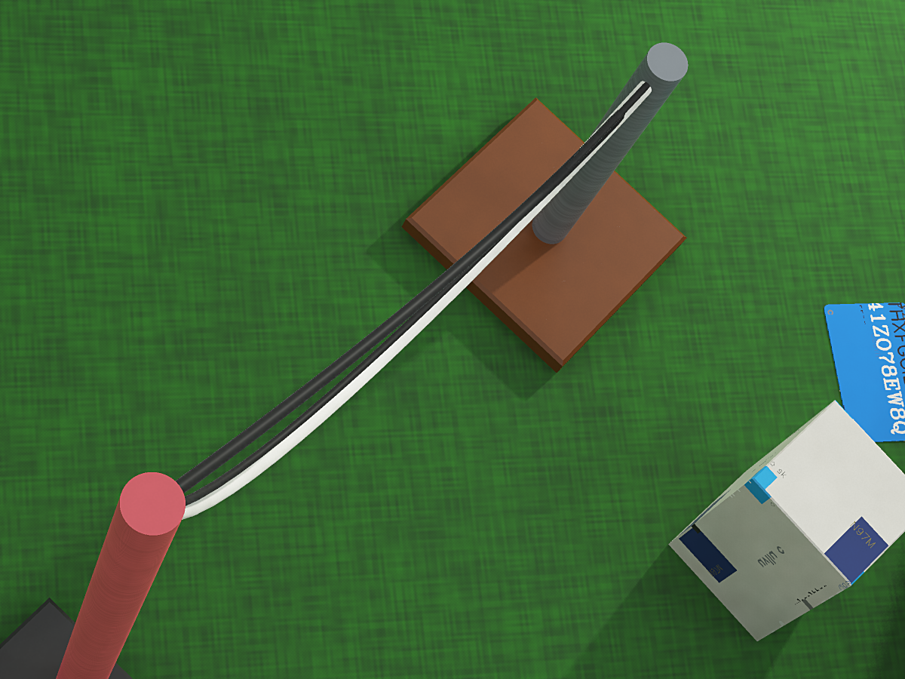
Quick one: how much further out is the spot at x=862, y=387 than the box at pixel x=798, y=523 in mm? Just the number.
181
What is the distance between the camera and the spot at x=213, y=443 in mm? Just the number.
1101
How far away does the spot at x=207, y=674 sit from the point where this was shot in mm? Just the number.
1056
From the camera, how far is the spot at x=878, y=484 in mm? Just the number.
1050
